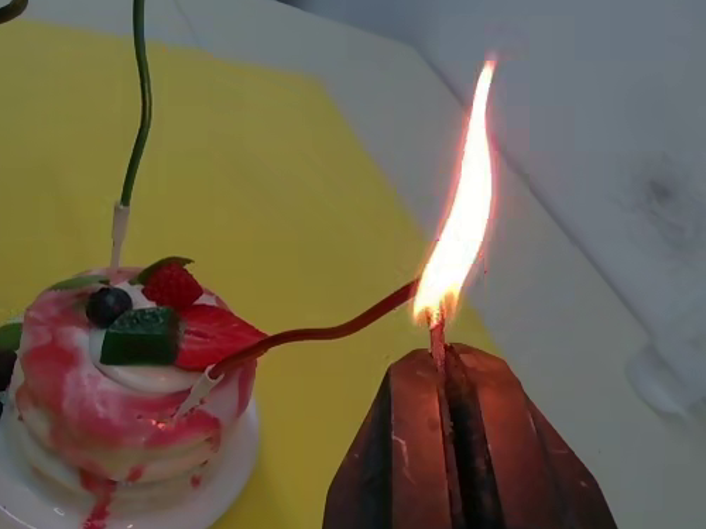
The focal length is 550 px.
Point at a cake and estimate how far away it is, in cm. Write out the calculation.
Pixel: (116, 344)
Opposite edges: (38, 473), (203, 288)
Apparent span = √((203 − 38)² + (473 − 288)²) = 248 px
True span ≈ 8.7 cm
Depth = focal length × true span / apparent span = 550 × 8.7 / 248 = 19.3 cm
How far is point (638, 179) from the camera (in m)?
0.613
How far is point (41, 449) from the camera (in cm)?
19.2
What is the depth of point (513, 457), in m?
0.066
